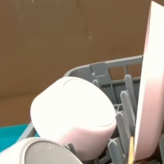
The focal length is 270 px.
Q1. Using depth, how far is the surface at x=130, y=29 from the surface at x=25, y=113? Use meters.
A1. 0.301

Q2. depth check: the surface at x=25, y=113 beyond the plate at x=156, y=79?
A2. Yes.

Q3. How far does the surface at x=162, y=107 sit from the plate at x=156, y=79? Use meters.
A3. 0.027

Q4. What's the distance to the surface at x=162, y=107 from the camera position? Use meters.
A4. 0.230

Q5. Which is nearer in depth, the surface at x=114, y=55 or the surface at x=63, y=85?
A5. surface at x=63, y=85

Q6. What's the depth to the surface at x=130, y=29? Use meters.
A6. 0.575

